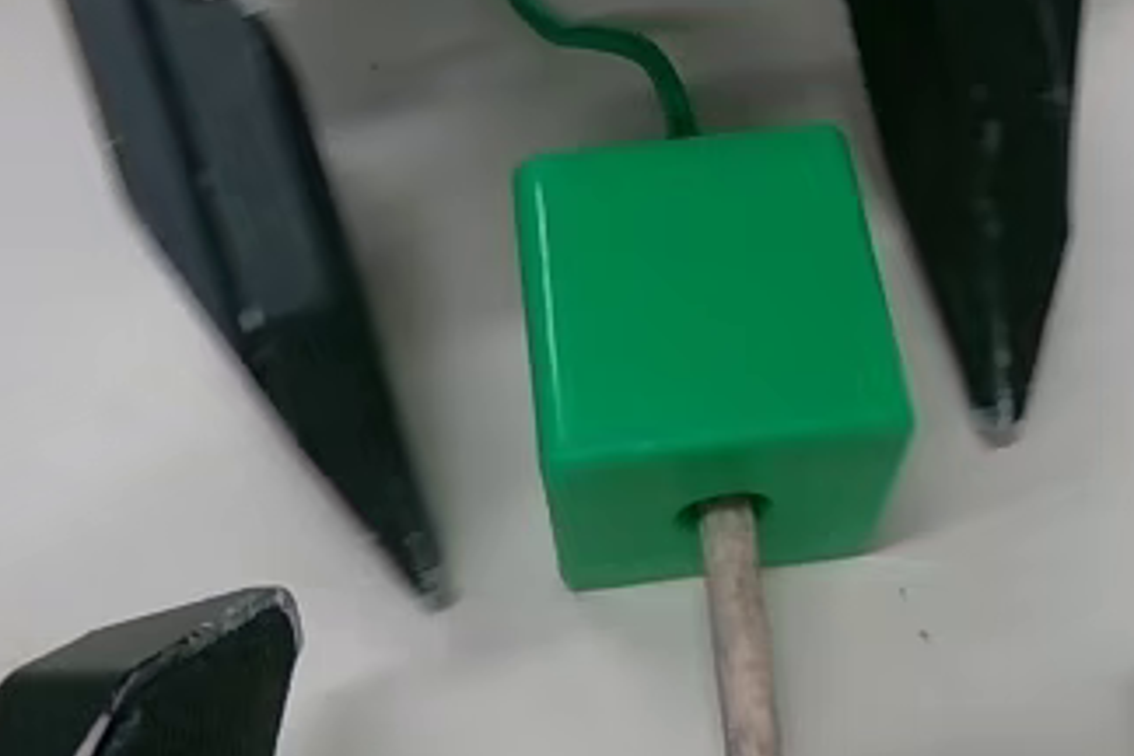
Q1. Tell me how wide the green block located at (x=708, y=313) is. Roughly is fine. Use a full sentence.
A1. From the image, the width of the green block located at (x=708, y=313) is estimated at 3 cm.

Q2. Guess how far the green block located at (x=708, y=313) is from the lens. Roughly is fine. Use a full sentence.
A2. From the lens, the green block located at (x=708, y=313) is about 11 cm away.

